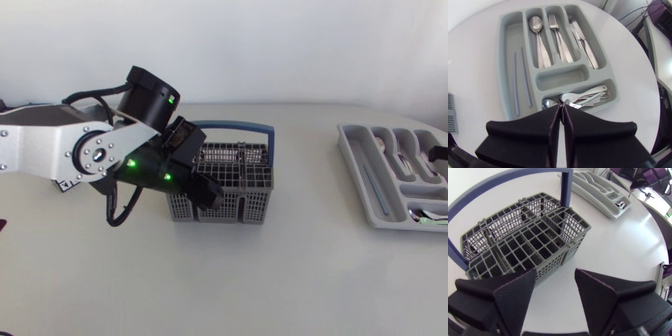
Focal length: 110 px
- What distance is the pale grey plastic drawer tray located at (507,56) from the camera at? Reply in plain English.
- The camera is 0.281 m from the pale grey plastic drawer tray located at (507,56).
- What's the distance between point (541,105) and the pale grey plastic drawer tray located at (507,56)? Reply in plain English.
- Roughly 0.183 m.
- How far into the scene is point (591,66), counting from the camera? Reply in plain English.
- Around 0.291 m.
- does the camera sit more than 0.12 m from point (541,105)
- yes
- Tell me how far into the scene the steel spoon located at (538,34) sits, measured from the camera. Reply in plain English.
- Depth: 0.301 m.
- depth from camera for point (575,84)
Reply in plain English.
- I'd say 0.236 m.
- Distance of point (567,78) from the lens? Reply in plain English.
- Roughly 0.265 m from the viewpoint.
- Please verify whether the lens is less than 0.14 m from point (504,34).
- no
